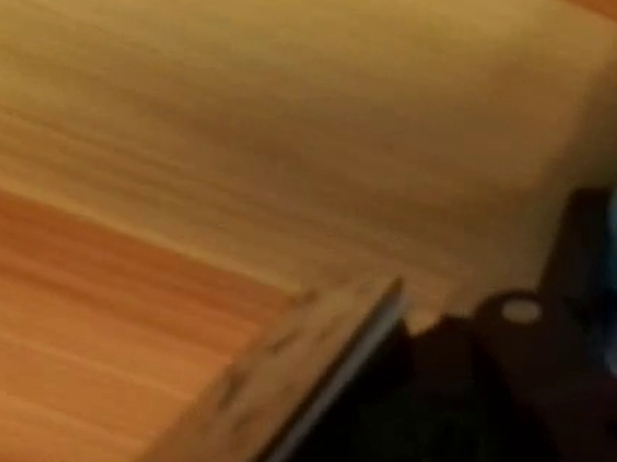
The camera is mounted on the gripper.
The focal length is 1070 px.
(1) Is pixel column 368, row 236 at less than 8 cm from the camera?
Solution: No
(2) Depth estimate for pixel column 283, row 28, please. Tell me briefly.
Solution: About 16.4 cm from the camera.
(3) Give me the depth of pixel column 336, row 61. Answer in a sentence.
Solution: That's 16.5 cm.
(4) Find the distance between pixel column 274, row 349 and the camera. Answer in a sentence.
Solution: That's 12.6 cm.
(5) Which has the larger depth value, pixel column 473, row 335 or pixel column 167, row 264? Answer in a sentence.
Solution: The farther one is pixel column 167, row 264.
